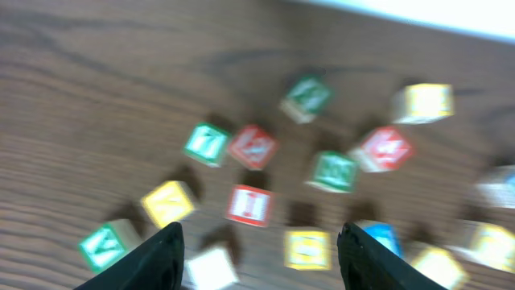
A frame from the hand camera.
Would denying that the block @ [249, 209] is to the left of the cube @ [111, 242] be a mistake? No.
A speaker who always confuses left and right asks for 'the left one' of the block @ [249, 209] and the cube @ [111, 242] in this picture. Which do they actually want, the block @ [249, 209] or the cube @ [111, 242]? The block.
